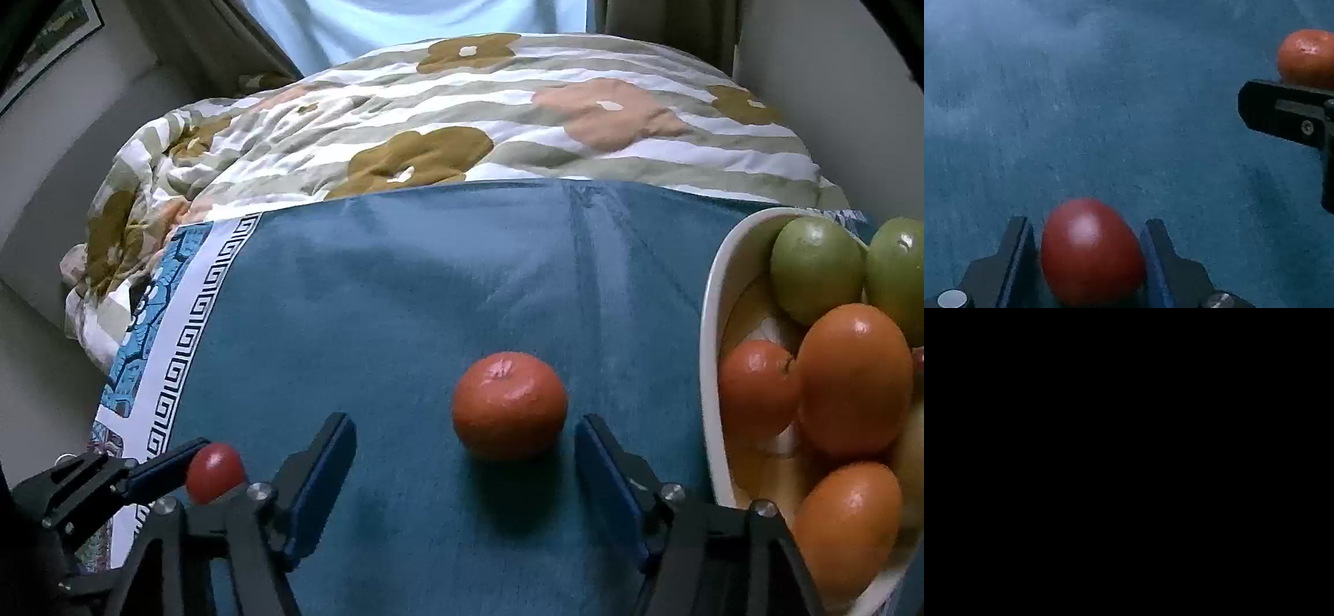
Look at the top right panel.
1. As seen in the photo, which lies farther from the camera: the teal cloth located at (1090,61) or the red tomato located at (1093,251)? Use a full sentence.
Of the teal cloth located at (1090,61) and the red tomato located at (1093,251), the camera is farther from the teal cloth.
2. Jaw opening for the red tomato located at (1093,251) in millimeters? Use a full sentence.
The width of the red tomato located at (1093,251) is 30mm.
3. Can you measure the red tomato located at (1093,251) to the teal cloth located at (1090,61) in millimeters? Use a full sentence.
The segment joining the red tomato located at (1093,251) and the teal cloth located at (1090,61) has a length of 91mm.
